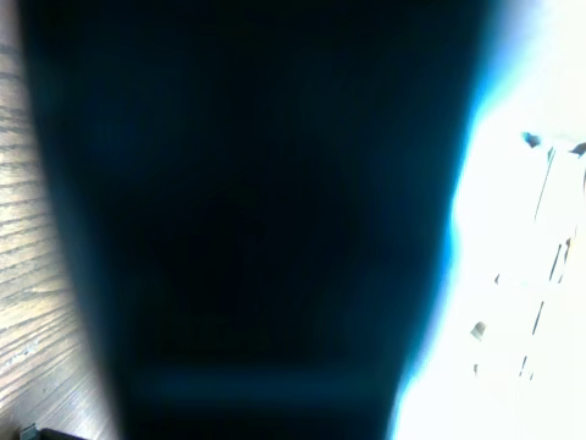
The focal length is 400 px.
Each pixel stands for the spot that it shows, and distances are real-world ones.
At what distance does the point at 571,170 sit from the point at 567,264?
0.24m

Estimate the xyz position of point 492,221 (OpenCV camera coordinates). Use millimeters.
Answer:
(508, 5, 1063)

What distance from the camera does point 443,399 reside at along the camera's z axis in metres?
1.11

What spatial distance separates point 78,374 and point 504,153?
107.5cm

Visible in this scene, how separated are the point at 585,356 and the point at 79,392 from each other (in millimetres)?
1234

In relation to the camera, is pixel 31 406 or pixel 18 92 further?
pixel 31 406

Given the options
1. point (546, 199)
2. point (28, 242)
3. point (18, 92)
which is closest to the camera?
point (18, 92)

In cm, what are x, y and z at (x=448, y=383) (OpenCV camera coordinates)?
(41.6, 43.9, 110.5)

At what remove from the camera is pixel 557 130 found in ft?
3.05

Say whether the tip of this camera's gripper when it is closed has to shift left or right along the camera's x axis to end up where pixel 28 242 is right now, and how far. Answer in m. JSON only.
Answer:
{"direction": "left", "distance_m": 0.104}

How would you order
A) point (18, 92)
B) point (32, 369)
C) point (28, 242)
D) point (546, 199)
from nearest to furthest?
1. point (18, 92)
2. point (28, 242)
3. point (32, 369)
4. point (546, 199)

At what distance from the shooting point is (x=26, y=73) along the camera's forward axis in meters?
0.14

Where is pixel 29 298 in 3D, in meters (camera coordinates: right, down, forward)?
(-0.121, 0.036, 0.171)

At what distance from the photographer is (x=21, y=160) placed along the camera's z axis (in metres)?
0.14

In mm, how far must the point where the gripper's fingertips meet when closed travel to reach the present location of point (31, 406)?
175

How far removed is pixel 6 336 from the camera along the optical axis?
0.524 ft

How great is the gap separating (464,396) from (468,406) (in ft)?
0.09

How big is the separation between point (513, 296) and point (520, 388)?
24.9 centimetres

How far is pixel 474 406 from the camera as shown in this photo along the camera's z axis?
1.11 m

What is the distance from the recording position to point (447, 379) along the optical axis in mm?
1104

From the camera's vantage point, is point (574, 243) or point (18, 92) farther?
point (574, 243)

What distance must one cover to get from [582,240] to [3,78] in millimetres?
1245

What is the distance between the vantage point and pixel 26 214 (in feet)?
0.51

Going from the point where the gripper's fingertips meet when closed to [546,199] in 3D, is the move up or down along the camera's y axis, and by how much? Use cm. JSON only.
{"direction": "up", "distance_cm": 8.5}

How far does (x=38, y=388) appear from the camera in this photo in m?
0.20

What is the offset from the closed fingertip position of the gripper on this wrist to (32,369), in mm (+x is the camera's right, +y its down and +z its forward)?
(-122, 42, 93)

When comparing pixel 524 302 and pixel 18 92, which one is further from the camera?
pixel 524 302
